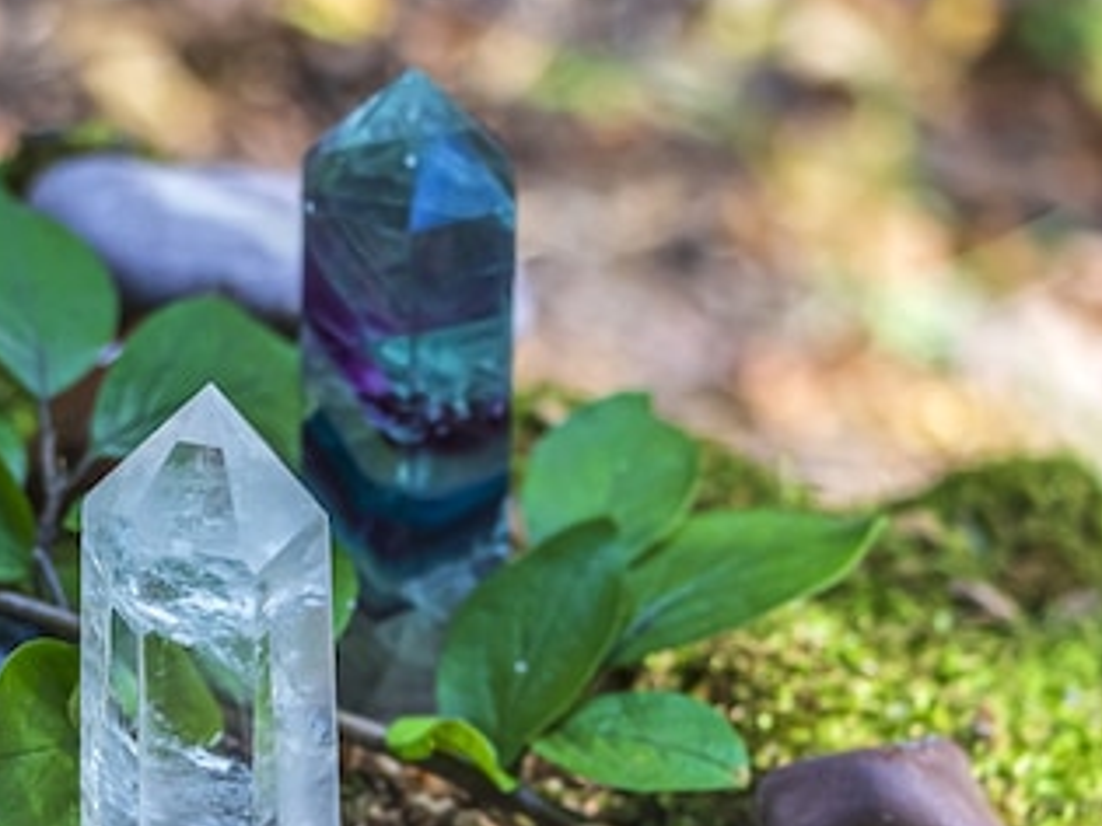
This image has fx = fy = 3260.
point (x=571, y=481) range from camera = 39.3 centimeters
farther of the purple crystal wand located at (x=411, y=372) and the clear quartz crystal point located at (x=211, y=771) = The purple crystal wand
camera depth of point (x=418, y=400) = 37.4 centimeters
lens-to-point (x=243, y=568) distance = 31.2 centimeters
point (x=397, y=796) depth value = 38.5 centimeters
direct distance the clear quartz crystal point located at (x=211, y=771)–the purple crystal wand located at (x=411, y=372) = 7.2 centimeters
